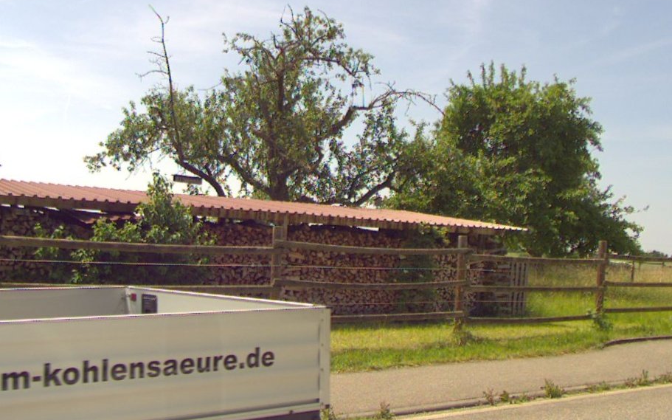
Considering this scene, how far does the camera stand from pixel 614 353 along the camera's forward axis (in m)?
12.2

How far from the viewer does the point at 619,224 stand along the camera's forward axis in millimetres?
29077

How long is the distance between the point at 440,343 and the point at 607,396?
6.04 m

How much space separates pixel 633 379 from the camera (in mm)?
10277

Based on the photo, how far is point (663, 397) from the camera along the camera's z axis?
8959 mm

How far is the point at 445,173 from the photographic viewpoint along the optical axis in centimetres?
2250

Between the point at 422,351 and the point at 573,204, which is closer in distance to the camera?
the point at 422,351

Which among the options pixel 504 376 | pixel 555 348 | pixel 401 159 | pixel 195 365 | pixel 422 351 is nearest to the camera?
pixel 195 365

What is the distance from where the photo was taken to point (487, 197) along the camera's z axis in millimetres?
25705

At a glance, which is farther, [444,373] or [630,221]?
[630,221]

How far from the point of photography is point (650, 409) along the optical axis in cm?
835

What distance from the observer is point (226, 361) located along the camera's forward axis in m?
2.67

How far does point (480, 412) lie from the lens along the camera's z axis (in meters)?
7.54

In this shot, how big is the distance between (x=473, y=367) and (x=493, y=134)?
740 inches

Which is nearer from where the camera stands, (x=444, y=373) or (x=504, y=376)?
(x=444, y=373)

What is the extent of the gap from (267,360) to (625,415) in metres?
5.97

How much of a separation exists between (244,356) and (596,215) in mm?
26902

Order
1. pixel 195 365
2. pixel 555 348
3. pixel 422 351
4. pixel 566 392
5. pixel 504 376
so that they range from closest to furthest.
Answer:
pixel 195 365
pixel 422 351
pixel 566 392
pixel 504 376
pixel 555 348

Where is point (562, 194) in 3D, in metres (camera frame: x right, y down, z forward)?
(7.61, -0.44, 27.02)

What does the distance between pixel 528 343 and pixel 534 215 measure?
586 inches

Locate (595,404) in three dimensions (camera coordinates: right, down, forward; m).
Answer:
(2.70, 2.02, 8.23)

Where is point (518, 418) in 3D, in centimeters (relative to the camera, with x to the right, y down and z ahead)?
(173, 195, 733)

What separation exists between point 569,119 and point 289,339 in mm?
26787
